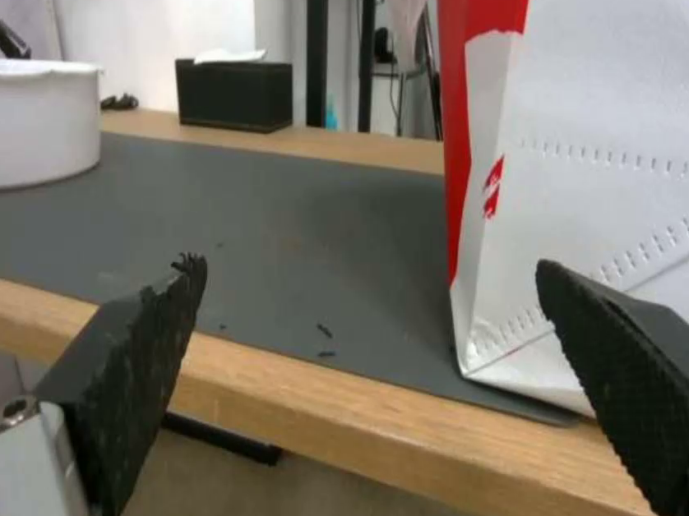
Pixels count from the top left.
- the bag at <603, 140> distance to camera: 18 centimeters.
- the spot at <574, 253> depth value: 19 centimeters.
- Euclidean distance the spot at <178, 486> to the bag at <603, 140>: 135 centimeters.
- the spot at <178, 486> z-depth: 122 centimeters.
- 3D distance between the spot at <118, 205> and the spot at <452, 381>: 40 centimeters.
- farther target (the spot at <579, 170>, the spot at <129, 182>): The spot at <129, 182>.
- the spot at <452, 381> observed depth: 23 centimeters.
